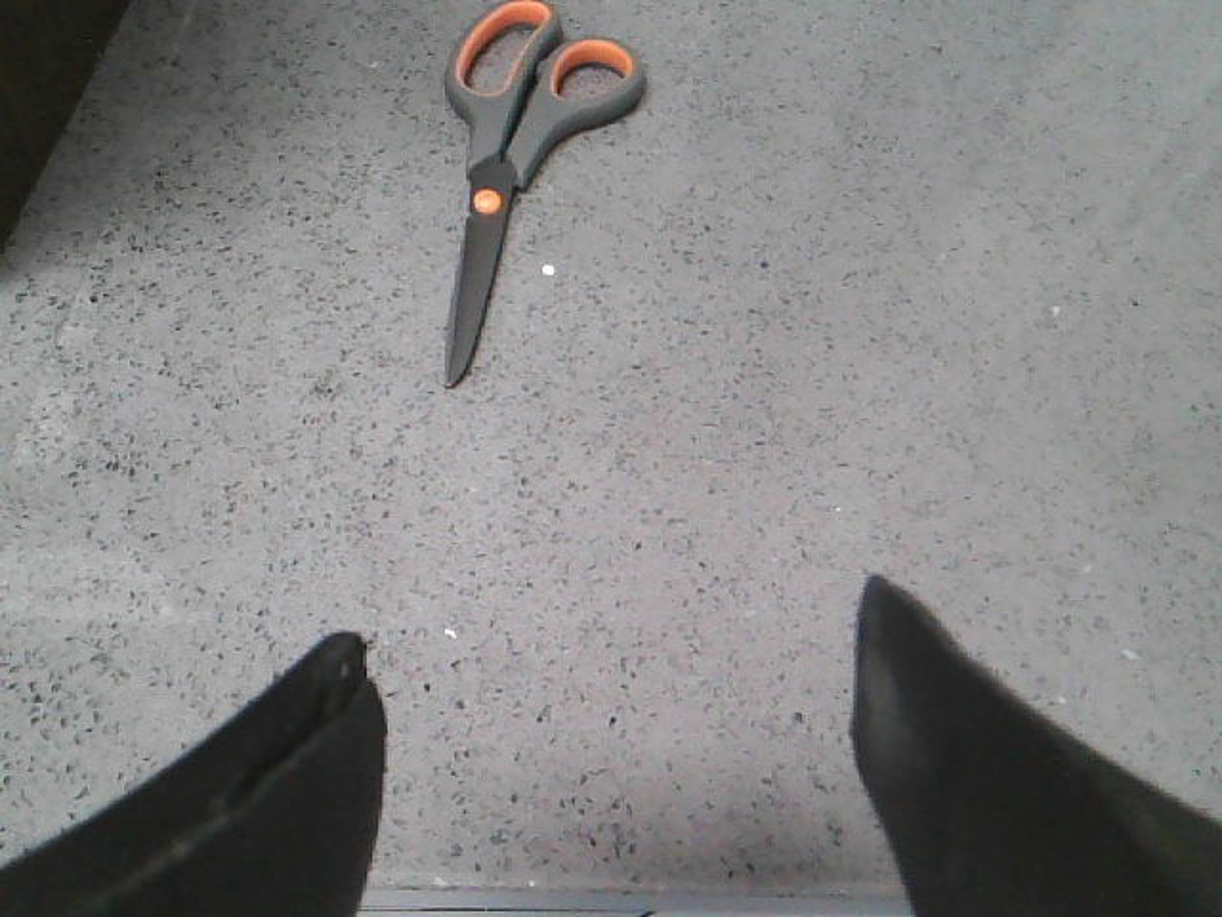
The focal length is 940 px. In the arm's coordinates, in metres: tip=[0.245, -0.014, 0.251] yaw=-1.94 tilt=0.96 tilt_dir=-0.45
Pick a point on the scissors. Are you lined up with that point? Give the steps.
Scissors: at (516, 123)
Spot straight below the gripper: (571, 892)
Gap right in the image ≈ -0.025 m
Gap up in the image ≈ 0.272 m
Image right, in the arm's axes = (cos(yaw), sin(yaw)) = (cos(-1.94), sin(-1.94)) = (-0.361, -0.933)
Image up, in the arm's axes = (-sin(yaw), cos(yaw)) = (0.933, -0.361)
Move = gap right × image right + gap up × image up = -0.025 × (-0.361, -0.933) + 0.272 × (0.933, -0.361) = (0.263, -0.075) m
Target = tip + move = (0.245, -0.014) + (0.263, -0.075) = (0.508, -0.089) m
Length of the move = √(0.263² + (-0.075)²) = 0.273 m
Lined up (within 0.02 m)? 0.273 ≥ 0.02, so no
